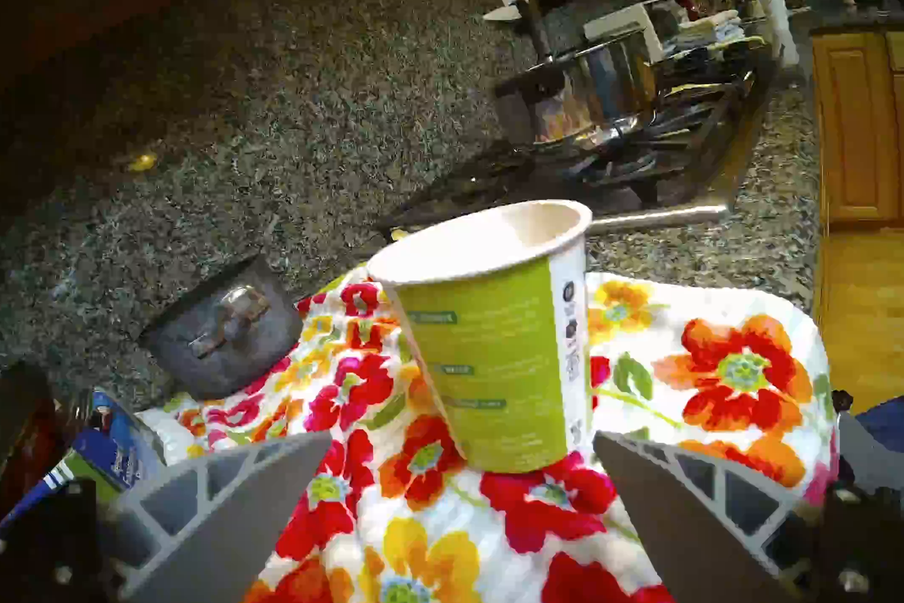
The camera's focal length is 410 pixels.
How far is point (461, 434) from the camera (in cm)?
17.2
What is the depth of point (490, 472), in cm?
18.1
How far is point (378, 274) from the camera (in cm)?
14.0
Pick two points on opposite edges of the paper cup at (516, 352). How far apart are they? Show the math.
True size: about 11.7 cm
Edge pixels: (470, 214), (553, 463)
Apparent size = sqrt((553 - 470)^2 + (463 - 214)^2) = 262 px
